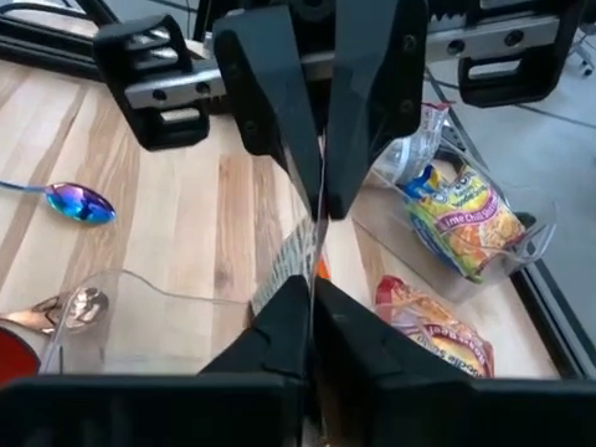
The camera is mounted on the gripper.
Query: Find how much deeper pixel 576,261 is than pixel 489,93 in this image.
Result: around 2167 mm
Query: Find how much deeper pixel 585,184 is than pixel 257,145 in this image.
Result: around 2851 mm
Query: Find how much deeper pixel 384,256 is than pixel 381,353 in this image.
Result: around 440 mm
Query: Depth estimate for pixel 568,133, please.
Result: around 3557 mm
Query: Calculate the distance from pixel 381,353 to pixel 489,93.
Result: around 151 mm
